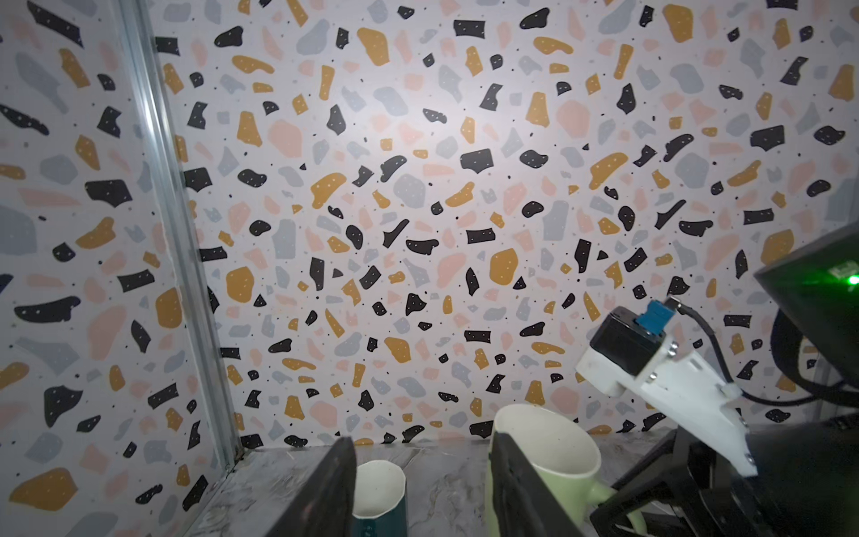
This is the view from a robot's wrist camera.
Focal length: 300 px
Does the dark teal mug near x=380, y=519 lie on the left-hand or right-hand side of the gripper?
Left.

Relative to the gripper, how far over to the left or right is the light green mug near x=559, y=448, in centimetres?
12.4 centimetres right, more or less.

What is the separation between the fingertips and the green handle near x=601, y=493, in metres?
Around 0.199 metres, I'd say.

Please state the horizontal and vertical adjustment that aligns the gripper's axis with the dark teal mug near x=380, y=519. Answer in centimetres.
Shift 4.8 centimetres left and 29.5 centimetres down.

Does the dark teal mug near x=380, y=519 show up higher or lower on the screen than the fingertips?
In the image, the dark teal mug near x=380, y=519 appears lower than the fingertips.

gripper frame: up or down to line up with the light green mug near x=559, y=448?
The gripper should go down.

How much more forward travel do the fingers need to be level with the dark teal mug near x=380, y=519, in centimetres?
Estimated 13.5 centimetres.

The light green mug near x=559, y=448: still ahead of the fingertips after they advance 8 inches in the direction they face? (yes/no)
No

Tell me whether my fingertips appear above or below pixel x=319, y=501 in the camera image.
The fingertips appear above pixel x=319, y=501 in the camera image.

